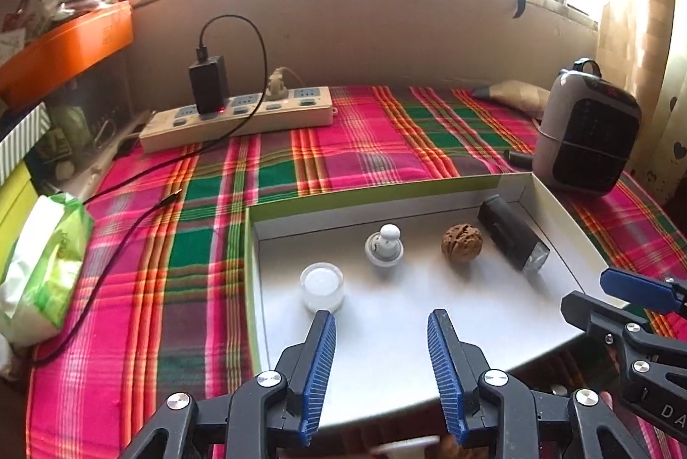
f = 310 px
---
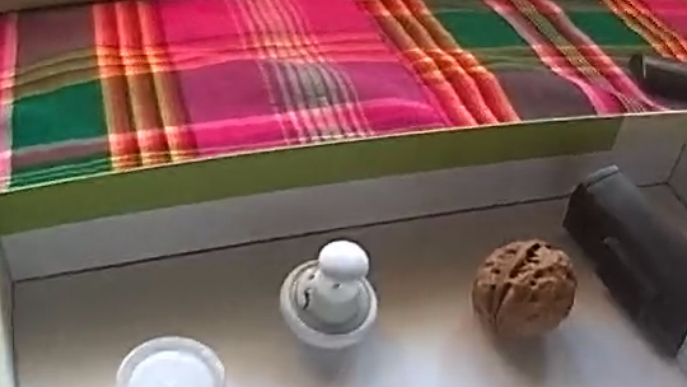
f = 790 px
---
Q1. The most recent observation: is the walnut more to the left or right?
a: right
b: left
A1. a

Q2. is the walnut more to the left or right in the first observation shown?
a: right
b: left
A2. a

